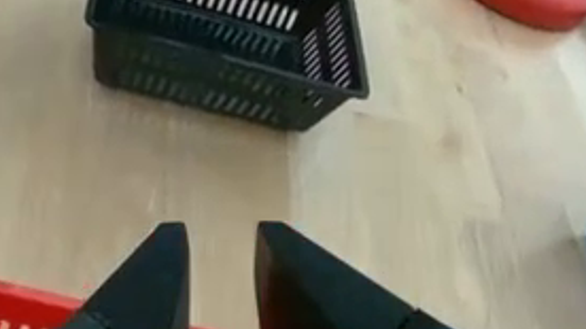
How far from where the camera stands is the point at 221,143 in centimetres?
38.3

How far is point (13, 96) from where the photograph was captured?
34.1 centimetres

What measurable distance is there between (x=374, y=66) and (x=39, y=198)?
25.7cm

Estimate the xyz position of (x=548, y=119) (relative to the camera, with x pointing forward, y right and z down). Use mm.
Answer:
(526, 174, -32)

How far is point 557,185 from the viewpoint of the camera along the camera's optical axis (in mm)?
483

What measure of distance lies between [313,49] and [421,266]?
0.472ft

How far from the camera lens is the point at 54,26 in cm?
38.4

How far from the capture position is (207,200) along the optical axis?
0.355 m

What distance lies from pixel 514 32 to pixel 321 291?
0.542 m

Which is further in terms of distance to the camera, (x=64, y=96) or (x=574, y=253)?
(x=574, y=253)

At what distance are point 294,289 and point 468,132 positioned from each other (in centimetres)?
41.2

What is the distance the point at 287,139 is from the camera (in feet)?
1.335

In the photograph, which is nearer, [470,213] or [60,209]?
[60,209]

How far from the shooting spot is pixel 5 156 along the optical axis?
0.318 meters

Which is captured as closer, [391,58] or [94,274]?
[94,274]

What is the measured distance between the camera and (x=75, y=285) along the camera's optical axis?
295mm

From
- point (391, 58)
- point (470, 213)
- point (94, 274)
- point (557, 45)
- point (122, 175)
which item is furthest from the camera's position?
point (557, 45)

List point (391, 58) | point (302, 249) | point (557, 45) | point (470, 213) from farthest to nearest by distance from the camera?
point (557, 45) → point (391, 58) → point (470, 213) → point (302, 249)

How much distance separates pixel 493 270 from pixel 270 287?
0.337 meters

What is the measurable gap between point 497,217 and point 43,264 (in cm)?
27.0

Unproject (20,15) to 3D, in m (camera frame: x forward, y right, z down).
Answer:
(0.377, -0.158, -0.086)

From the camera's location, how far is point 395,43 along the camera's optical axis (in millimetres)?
512

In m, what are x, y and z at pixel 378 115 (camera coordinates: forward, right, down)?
(0.454, 0.052, -0.031)
